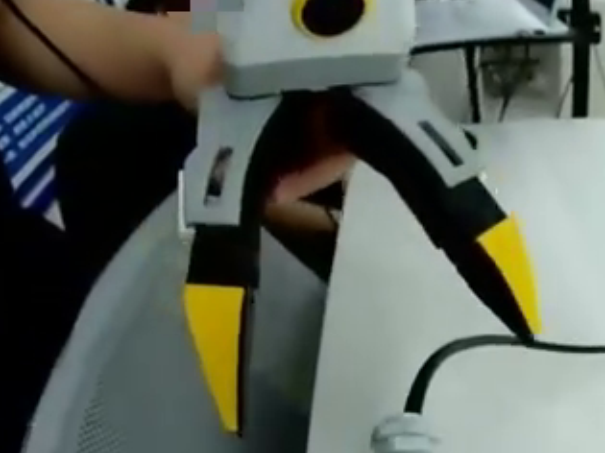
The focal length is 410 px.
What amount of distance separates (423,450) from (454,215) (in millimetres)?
84

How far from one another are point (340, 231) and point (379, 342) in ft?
0.531

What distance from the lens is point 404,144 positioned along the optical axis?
0.520ft

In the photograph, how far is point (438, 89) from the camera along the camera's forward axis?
1.654 meters

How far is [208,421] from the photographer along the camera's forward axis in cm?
27.7

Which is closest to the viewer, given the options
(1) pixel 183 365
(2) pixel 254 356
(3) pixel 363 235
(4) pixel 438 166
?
(4) pixel 438 166

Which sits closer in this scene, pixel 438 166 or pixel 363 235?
pixel 438 166

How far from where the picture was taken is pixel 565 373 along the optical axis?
248 mm

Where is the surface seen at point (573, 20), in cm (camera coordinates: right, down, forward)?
(43.4, -38.6, 52.7)

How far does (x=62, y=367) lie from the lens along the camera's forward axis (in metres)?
0.231

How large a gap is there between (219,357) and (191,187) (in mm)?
63

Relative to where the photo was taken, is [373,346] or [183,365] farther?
[373,346]

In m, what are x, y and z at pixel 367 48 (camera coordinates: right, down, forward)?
(0.022, -0.069, 0.144)

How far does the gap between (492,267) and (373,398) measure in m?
0.199

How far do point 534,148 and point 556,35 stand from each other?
0.179 meters

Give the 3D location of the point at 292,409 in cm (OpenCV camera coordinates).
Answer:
(-1.3, 15.6, 32.6)

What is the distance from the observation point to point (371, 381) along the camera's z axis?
30.7 centimetres

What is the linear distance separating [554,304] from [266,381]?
10.23 inches

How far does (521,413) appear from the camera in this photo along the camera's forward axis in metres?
0.239

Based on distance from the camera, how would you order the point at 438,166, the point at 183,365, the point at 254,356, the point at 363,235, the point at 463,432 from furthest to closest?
the point at 363,235 > the point at 254,356 > the point at 183,365 > the point at 463,432 > the point at 438,166

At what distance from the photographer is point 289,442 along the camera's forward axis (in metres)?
0.307

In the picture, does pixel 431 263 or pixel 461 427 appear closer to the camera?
pixel 461 427

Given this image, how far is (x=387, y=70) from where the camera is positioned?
6.14 inches
